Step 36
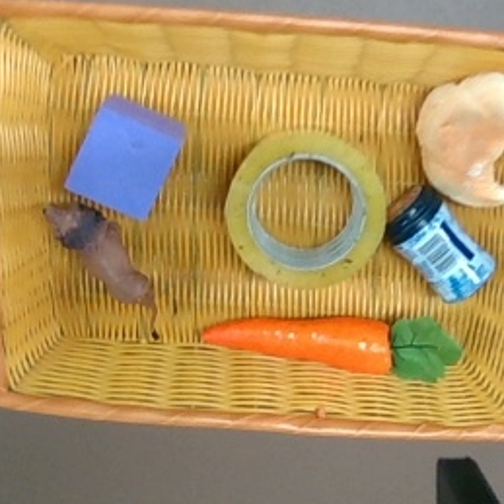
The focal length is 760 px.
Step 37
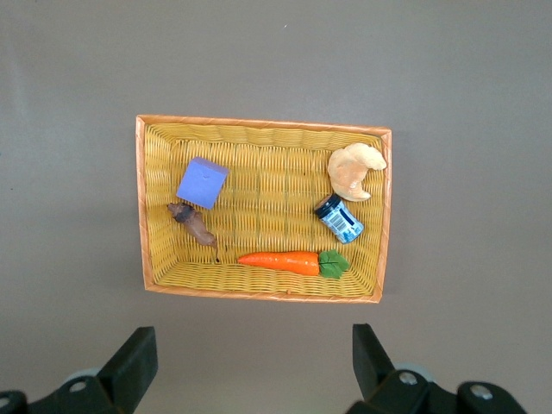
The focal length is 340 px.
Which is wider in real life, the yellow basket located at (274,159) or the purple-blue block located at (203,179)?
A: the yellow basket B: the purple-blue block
A
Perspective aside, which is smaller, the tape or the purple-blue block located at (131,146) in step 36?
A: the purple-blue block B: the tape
A
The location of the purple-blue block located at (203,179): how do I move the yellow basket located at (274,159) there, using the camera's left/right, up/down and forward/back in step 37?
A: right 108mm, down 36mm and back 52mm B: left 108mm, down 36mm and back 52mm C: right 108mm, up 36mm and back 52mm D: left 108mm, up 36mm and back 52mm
B
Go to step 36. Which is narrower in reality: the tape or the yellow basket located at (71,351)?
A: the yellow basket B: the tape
B
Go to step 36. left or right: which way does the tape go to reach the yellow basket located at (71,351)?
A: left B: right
A
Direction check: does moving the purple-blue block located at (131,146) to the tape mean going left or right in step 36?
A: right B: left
A
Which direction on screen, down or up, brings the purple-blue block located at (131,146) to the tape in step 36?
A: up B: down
B
